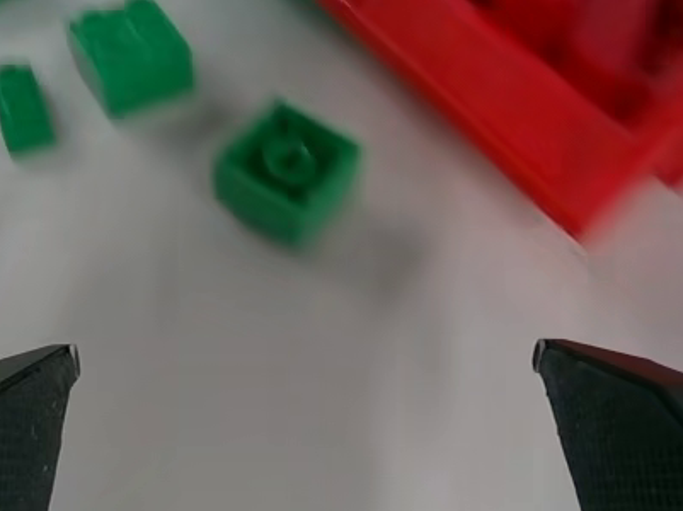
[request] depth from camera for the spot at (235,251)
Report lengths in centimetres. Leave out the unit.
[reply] 22.3
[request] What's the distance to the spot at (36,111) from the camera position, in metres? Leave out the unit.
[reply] 0.231
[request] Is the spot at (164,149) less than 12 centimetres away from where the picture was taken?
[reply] no
